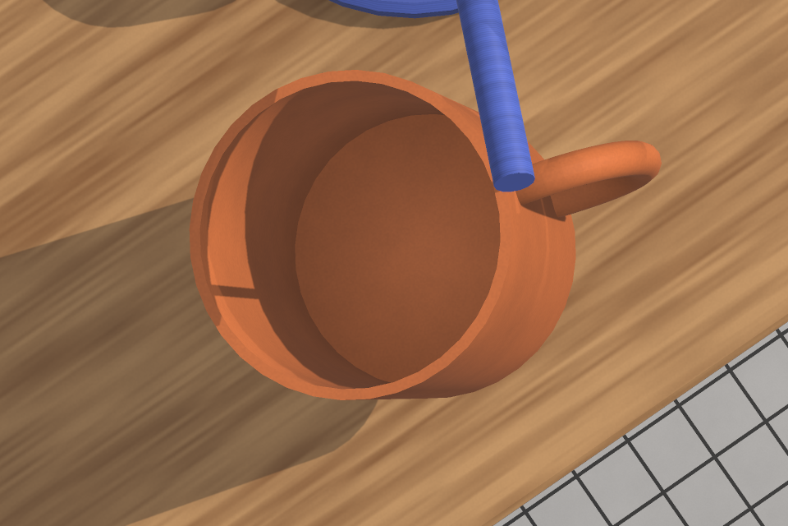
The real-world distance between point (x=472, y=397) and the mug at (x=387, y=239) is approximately 0.08 m.
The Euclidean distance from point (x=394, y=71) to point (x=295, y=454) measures 0.13 m.
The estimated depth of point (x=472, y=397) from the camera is 1.03 m.
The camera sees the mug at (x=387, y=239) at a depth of 0.98 m.
